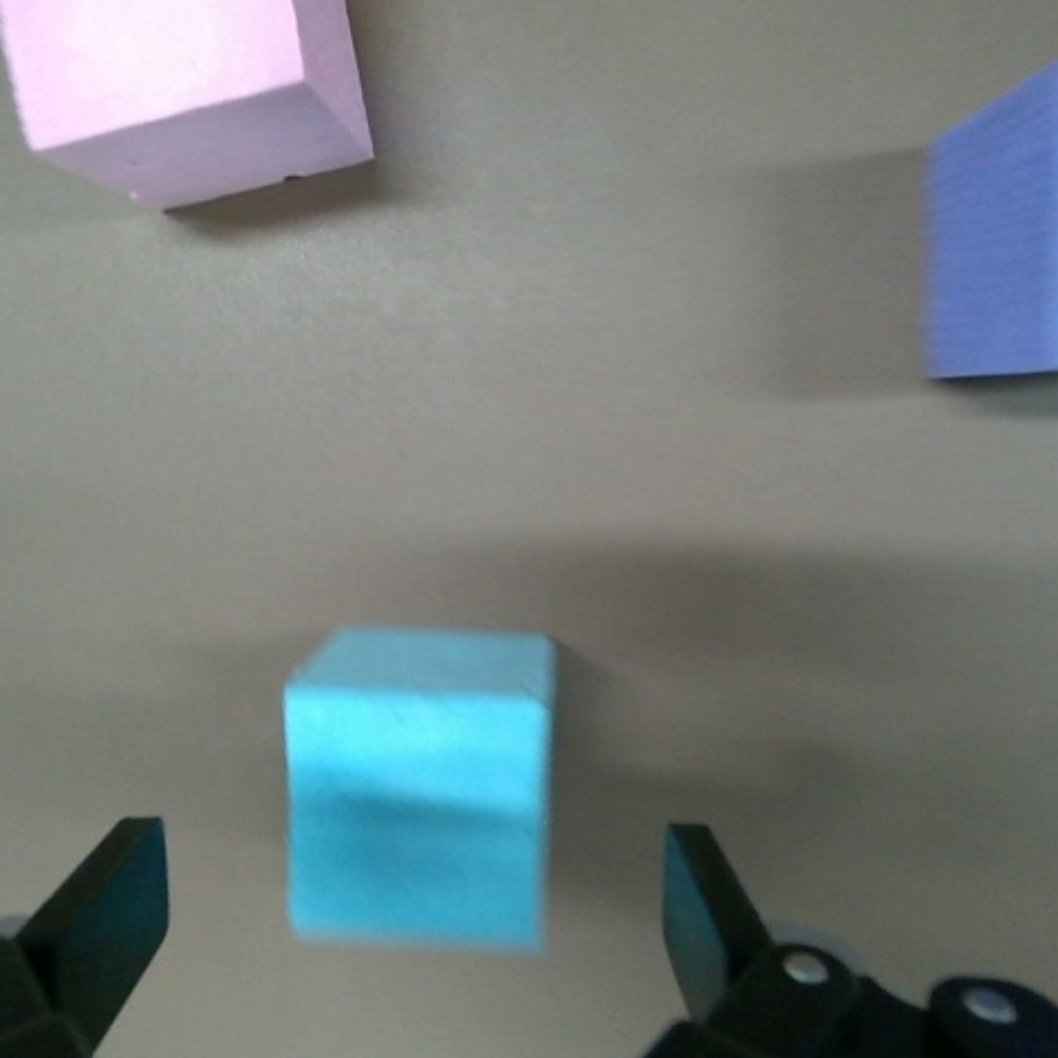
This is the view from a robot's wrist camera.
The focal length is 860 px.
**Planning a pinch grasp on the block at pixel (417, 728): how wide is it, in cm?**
6.0 cm

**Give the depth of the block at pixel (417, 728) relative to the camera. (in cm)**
19.4 cm

